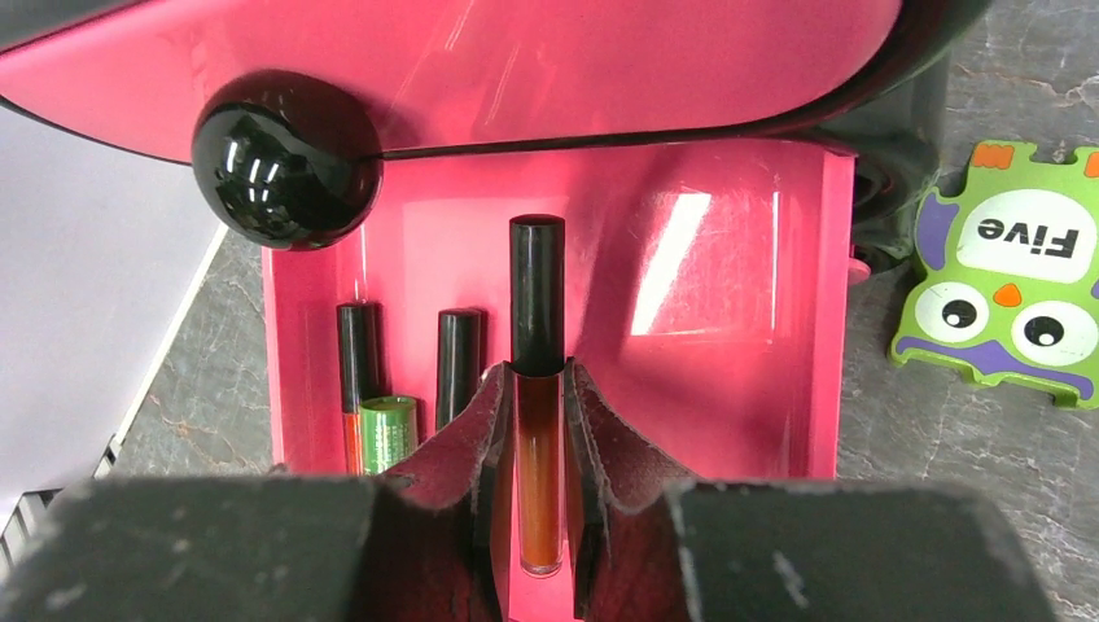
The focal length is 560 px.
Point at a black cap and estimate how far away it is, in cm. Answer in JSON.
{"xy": [357, 316], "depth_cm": 19.4}
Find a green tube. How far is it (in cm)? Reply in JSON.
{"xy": [386, 414], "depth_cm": 18.4}
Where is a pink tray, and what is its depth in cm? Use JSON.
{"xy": [708, 220], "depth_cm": 14.0}
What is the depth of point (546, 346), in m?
0.137
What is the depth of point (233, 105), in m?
0.089
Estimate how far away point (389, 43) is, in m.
0.079
